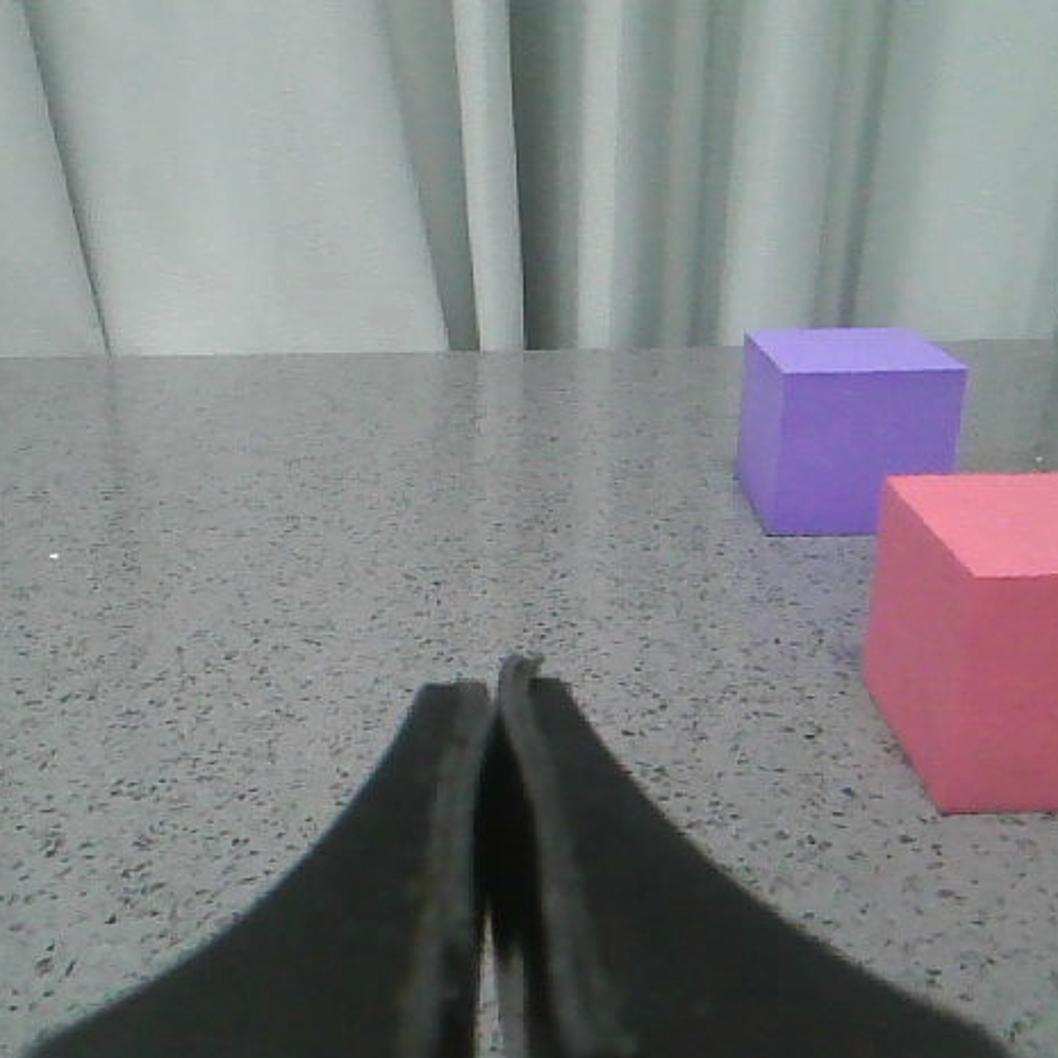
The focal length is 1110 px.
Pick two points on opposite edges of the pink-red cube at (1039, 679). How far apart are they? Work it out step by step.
True size ≈ 8.0 cm
Endpoints: (1039, 474), (1039, 808)
Apparent size = 808 − 474 = 334 px
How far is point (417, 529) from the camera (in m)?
0.41
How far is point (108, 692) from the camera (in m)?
0.30
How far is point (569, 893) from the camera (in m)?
0.07
